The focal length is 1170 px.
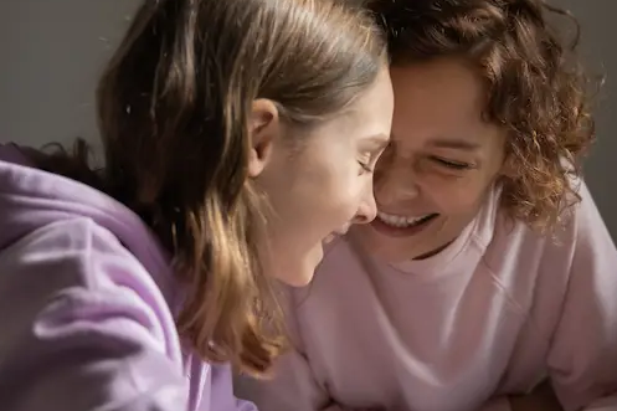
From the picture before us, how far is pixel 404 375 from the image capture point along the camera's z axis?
140 cm

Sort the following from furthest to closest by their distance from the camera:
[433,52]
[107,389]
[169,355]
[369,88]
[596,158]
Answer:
1. [596,158]
2. [433,52]
3. [369,88]
4. [169,355]
5. [107,389]

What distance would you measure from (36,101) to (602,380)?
145cm

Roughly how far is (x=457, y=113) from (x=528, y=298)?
0.27 m

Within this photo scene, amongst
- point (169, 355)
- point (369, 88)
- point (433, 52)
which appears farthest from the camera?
point (433, 52)

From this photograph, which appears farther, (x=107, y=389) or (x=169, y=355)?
(x=169, y=355)

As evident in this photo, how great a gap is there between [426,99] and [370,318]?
0.30m

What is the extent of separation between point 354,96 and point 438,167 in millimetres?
332

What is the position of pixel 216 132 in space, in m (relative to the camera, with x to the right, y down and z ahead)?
(-0.07, -0.05, 0.84)

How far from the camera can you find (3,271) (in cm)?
71

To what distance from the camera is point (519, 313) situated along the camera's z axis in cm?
140

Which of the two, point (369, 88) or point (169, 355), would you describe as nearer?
point (169, 355)

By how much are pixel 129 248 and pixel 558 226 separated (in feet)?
2.40

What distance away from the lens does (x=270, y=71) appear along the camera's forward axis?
899mm

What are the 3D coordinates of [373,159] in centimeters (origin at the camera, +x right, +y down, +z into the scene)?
(6, -4, 106)

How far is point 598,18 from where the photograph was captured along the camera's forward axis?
226cm

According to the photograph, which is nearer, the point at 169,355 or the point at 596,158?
the point at 169,355

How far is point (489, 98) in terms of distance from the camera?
128 cm

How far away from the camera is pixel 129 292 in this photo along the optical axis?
0.70 meters

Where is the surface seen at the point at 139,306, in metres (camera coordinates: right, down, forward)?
(-0.10, 0.06, 0.69)

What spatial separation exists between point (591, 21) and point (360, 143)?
1.38 metres

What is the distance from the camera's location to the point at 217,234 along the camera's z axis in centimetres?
83

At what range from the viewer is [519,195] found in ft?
4.48
